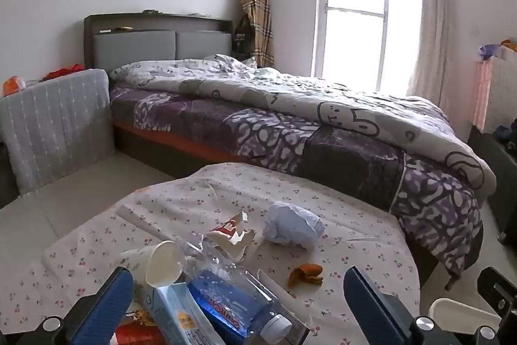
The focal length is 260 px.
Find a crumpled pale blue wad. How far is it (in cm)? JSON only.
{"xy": [292, 226], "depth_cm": 39.8}
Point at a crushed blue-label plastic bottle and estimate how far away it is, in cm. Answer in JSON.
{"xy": [236, 302], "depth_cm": 28.2}
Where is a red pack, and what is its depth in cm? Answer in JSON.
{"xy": [139, 342], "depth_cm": 24.5}
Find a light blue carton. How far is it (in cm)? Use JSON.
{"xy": [185, 327], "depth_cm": 24.2}
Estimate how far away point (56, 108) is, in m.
1.003
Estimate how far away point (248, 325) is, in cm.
26.0
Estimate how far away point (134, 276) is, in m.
0.293
